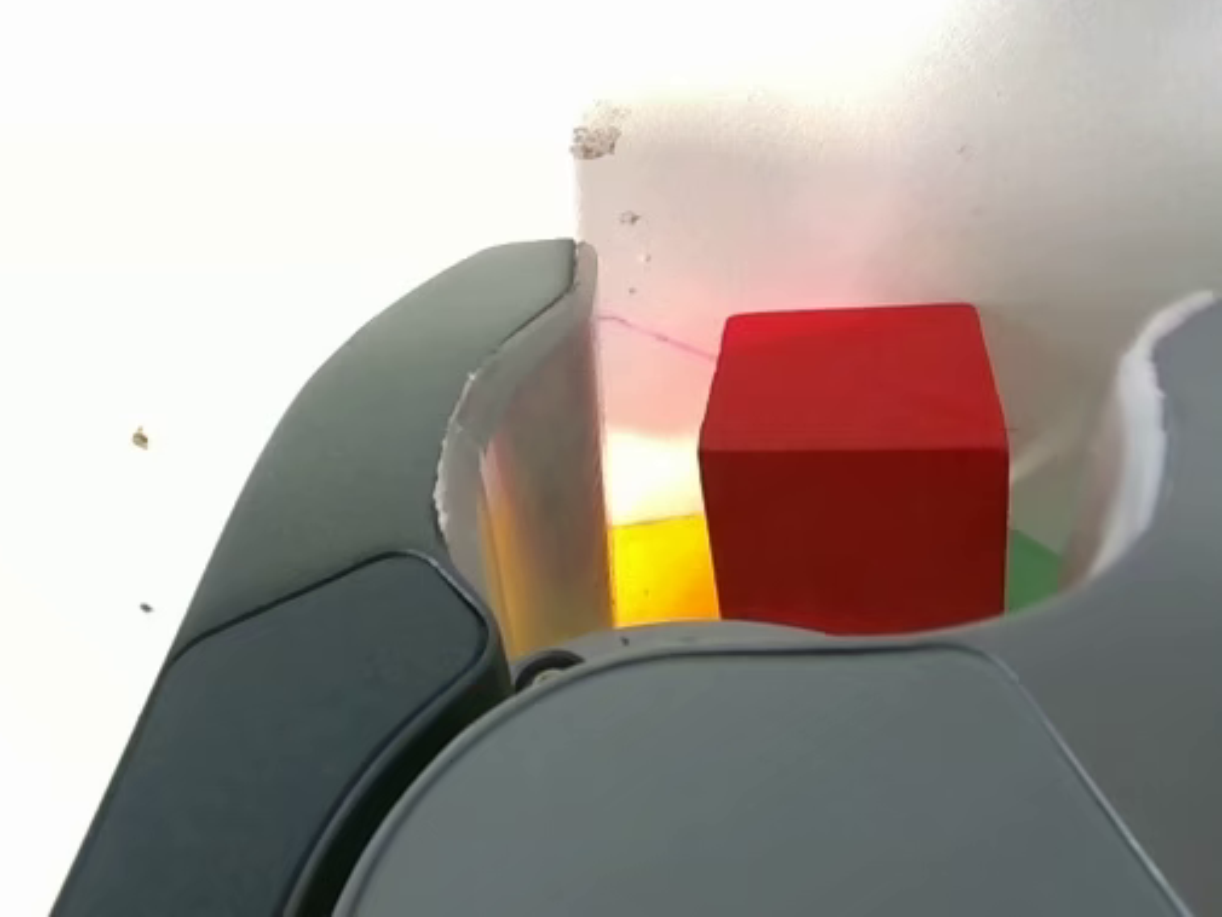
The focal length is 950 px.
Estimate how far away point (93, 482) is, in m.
0.223
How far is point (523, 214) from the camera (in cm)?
16.2
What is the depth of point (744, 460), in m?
0.126
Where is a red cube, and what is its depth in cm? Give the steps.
Location: (852, 434)
Edges: (703, 478), (1008, 464)
Apparent size = √((1008 - 703)² + (478 - 464)²) = 305 px
True size ≈ 3.9 cm
Depth = focal length × true size / apparent size = 950 × 3.9 / 305 = 12.1 cm
